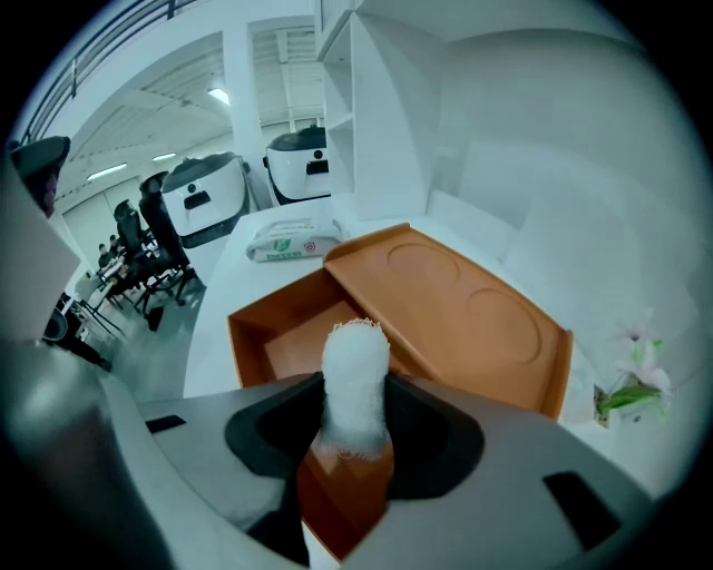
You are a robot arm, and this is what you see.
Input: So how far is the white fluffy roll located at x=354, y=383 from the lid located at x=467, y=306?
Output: It's about 0.120m.
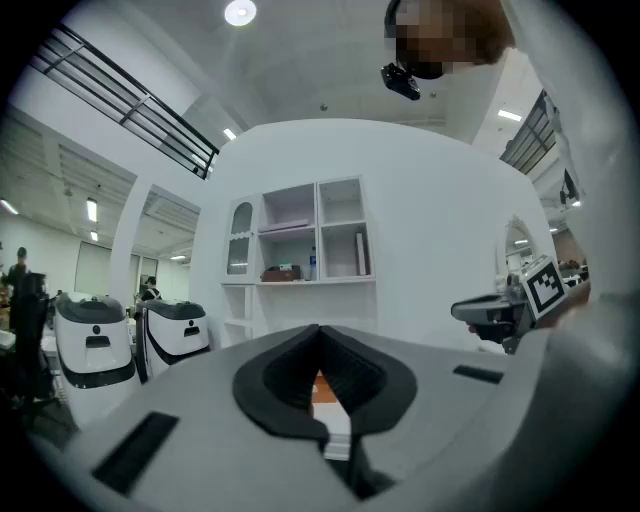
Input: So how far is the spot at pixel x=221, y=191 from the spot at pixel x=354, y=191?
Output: It's about 1.845m.
